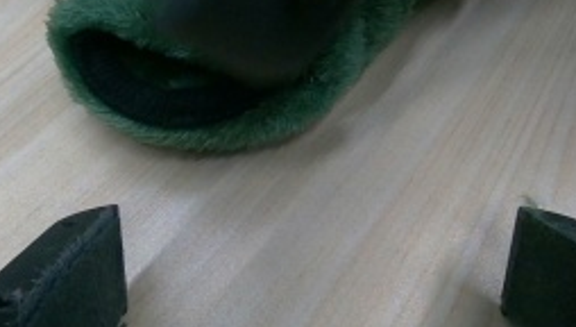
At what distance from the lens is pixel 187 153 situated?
121 millimetres

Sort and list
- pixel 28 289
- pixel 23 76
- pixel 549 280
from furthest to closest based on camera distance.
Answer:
pixel 23 76
pixel 549 280
pixel 28 289

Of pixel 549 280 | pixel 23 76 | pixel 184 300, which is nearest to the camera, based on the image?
pixel 549 280

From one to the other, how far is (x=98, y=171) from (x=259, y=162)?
39 mm

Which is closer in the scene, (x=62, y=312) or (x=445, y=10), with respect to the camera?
(x=62, y=312)

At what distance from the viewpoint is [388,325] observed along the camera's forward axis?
0.10 meters

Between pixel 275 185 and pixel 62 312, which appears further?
pixel 275 185

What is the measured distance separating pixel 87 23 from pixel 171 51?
20mm

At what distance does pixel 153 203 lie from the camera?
11.4 cm

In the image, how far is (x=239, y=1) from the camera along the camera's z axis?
7.1 cm

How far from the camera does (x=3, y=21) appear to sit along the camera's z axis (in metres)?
0.14

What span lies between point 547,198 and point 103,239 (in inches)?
3.90

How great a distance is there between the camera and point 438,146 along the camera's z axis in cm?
12.4

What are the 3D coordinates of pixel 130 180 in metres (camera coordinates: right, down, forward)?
(-0.038, 0.004, 0.117)

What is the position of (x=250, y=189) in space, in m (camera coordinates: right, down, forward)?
(-0.009, 0.006, 0.116)

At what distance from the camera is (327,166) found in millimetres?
120

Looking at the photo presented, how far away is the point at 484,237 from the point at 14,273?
0.09 meters

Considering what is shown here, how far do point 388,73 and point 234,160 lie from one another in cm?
4.9

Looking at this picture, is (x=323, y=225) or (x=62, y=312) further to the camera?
(x=323, y=225)

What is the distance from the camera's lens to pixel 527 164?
122 mm

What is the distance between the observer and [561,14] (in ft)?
0.50

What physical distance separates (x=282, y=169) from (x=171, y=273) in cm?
3.6

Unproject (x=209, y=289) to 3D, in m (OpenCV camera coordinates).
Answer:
(-0.017, 0.027, 0.103)
